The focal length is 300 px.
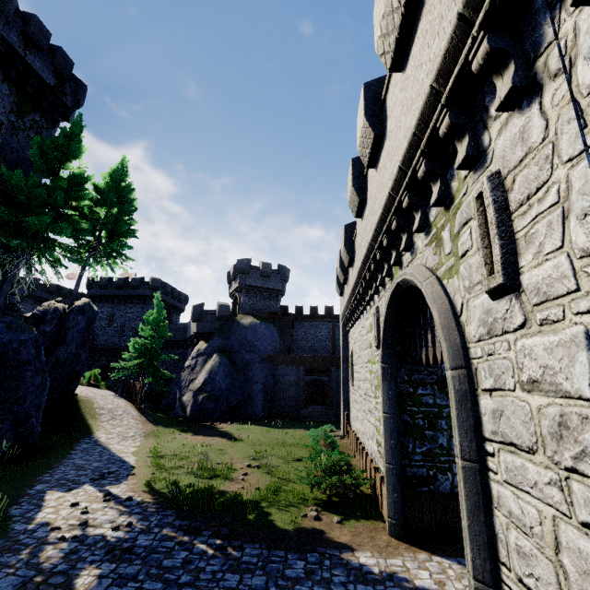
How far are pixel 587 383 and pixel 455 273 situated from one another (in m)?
2.57

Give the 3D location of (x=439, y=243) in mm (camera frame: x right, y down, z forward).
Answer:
(2642, -937, 5402)

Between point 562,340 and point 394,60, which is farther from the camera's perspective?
point 394,60

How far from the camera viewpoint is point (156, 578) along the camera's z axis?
6145 mm

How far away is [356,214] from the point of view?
11680 millimetres

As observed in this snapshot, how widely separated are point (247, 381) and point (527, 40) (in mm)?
28091

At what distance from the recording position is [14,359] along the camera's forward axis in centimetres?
1314

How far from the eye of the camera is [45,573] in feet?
20.3

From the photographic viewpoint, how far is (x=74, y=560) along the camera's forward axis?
21.8 ft

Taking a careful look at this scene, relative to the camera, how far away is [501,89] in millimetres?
3301

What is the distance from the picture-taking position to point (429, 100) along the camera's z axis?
15.0 ft

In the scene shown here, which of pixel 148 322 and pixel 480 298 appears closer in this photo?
pixel 480 298

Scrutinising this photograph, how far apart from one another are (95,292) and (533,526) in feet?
175

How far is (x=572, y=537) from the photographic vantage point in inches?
100

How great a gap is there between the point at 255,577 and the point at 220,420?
20.0m

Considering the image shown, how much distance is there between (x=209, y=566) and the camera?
657 centimetres

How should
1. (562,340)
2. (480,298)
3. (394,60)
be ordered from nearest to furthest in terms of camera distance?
(562,340)
(480,298)
(394,60)

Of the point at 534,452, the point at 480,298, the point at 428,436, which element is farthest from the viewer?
the point at 428,436

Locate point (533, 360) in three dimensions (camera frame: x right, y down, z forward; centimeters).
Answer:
(244, 67, 302)

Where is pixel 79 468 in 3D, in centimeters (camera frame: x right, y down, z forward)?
(-923, 745, 1265)

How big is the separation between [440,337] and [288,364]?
25.6 metres

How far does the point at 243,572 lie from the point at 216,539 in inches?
60.7

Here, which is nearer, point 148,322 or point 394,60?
point 394,60
